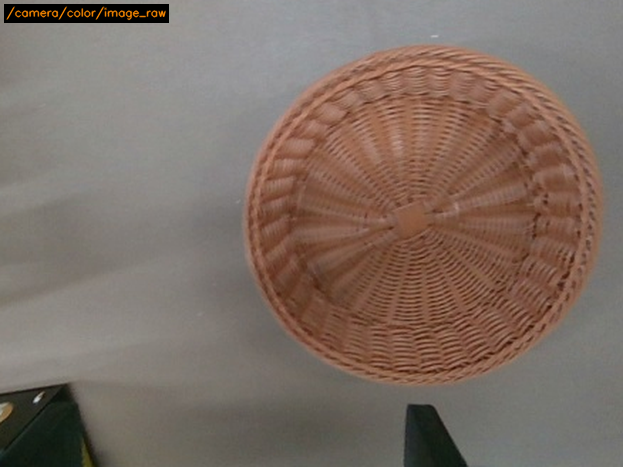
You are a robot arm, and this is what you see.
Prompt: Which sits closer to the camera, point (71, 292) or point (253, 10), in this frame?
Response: Point (253, 10) is the nearer one.

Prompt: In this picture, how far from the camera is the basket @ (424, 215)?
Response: Roughly 50.5 cm.

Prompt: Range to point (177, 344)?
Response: 57.4 cm.

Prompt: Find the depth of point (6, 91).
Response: The depth is 51.7 cm.

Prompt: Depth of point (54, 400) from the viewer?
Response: It's roughly 56.7 cm from the lens.

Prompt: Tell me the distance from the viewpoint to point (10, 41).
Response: Somewhere near 50.4 cm.

